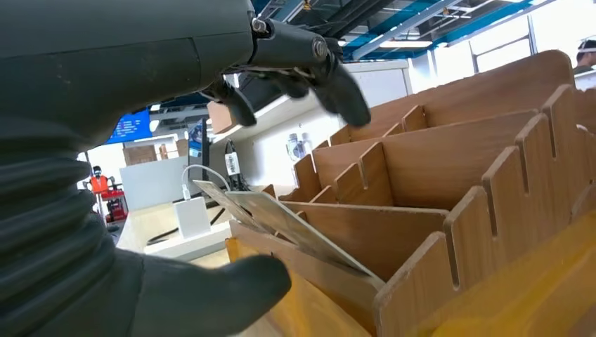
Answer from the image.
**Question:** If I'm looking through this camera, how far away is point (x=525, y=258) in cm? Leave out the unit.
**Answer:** 11.1

